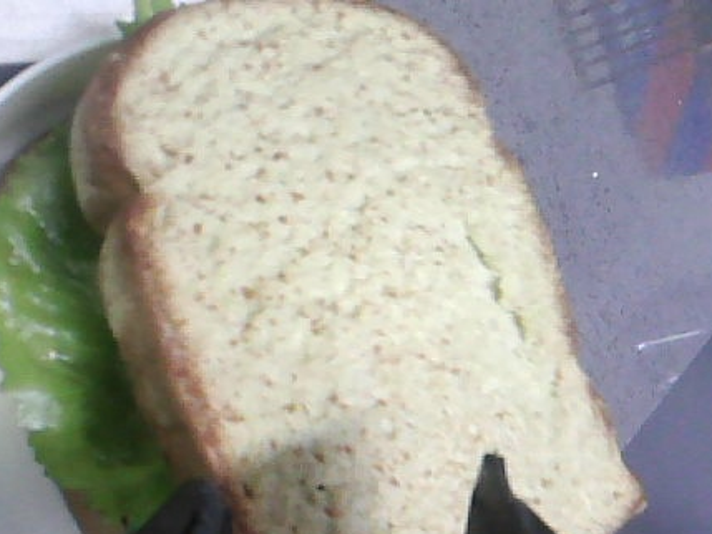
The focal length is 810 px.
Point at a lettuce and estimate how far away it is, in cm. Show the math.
Location: (30, 289)
Edges: (6, 177), (109, 518)
Size in the image = √((109 - 6)² + (518 - 177)²) = 356 px
True size ≈ 6.6 cm
Distance = focal length × true size / size in the image = 810 × 6.6 / 356 = 15.0 cm
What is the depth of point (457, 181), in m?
0.182
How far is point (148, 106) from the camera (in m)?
0.139
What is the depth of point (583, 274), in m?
0.386
